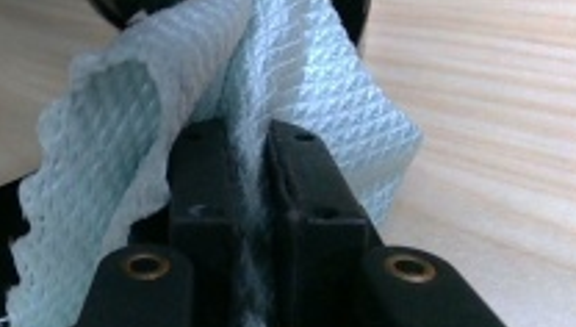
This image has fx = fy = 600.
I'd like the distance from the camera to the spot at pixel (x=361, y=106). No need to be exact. 12 cm
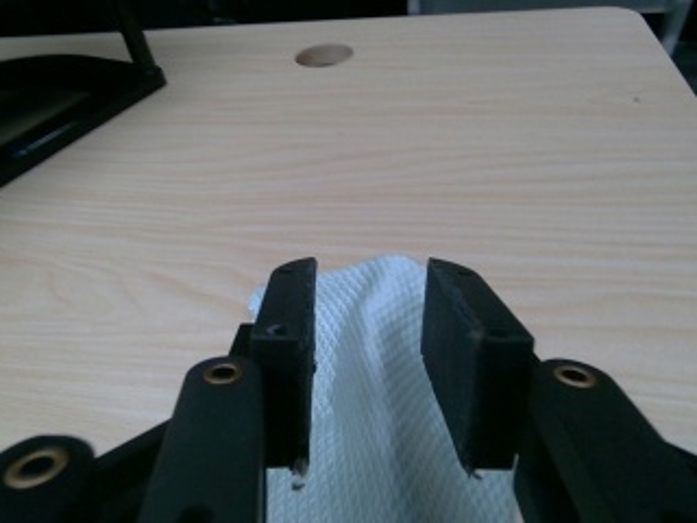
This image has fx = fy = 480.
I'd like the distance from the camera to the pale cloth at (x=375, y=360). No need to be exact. 16 cm
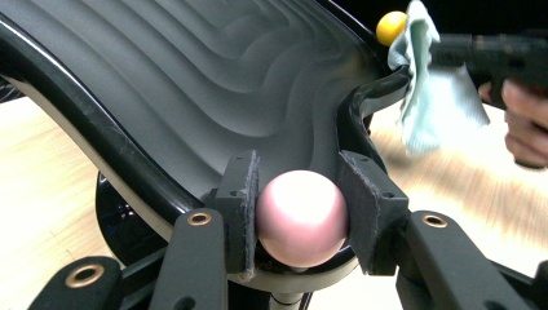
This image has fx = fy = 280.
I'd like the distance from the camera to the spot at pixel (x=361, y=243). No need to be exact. 8 cm
